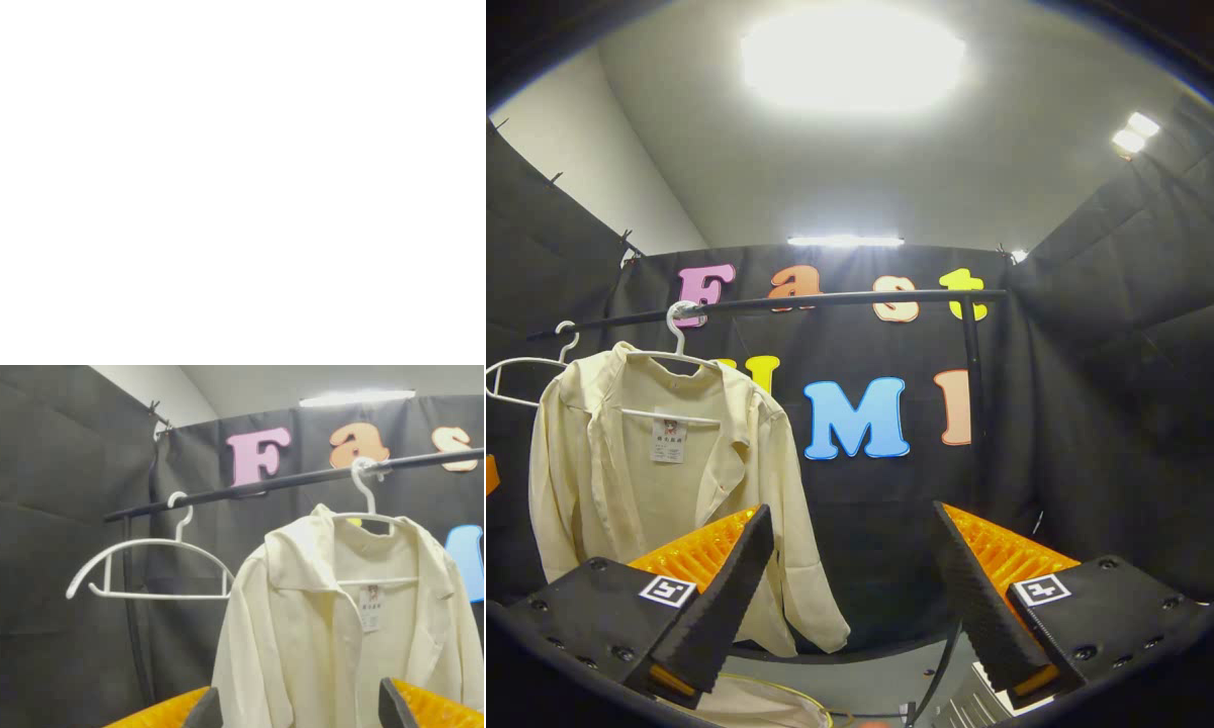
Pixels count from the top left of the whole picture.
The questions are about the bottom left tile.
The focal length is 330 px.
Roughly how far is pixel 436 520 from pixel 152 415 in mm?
1474

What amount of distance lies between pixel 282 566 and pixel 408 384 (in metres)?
2.708

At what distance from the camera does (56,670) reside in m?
0.842

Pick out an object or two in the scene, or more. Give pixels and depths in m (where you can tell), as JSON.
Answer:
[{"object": "cream shirt", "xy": [317, 683], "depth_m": 0.353}, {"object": "white hanger", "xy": [370, 503]}]

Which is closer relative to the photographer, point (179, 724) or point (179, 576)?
point (179, 724)

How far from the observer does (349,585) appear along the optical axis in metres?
0.423

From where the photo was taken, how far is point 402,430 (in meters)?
1.124

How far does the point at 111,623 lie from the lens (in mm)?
1112

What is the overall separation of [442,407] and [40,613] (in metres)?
1.705

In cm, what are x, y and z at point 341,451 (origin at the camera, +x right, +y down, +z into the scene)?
(39.4, -43.2, 122.0)

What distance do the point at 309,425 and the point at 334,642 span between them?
1.217 metres

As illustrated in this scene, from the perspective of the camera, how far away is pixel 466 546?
89.7 centimetres

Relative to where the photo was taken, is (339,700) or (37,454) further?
(37,454)

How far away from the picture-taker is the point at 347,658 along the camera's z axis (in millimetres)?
306

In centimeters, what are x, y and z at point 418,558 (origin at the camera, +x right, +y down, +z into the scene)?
(27.3, 2.5, 46.0)

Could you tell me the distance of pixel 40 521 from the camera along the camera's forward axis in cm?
90.3

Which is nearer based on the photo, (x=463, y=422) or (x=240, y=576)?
(x=240, y=576)

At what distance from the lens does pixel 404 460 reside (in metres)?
0.423
